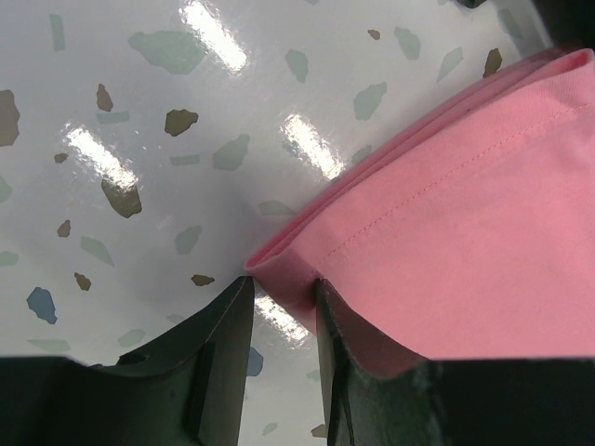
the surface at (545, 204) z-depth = 16.5 centimeters
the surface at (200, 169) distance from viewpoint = 13.6 centimeters
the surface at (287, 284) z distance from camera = 14.9 centimeters
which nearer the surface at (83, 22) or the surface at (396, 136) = The surface at (83, 22)
